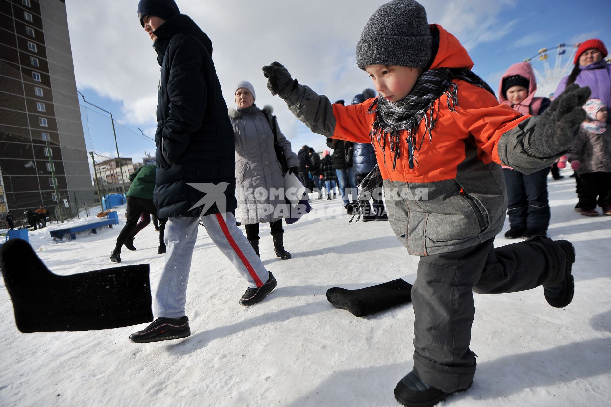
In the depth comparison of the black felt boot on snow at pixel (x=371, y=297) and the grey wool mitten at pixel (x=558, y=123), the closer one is the grey wool mitten.
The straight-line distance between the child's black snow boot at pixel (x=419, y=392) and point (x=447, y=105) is 736 mm.
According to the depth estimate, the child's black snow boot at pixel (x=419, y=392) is 854 mm from the camera.
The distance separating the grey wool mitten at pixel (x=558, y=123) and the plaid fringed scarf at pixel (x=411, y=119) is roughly 351 mm.
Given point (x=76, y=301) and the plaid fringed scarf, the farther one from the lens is point (x=76, y=301).
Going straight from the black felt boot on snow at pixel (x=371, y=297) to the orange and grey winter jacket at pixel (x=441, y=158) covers 659 mm.
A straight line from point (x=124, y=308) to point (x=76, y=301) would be 142 mm long.
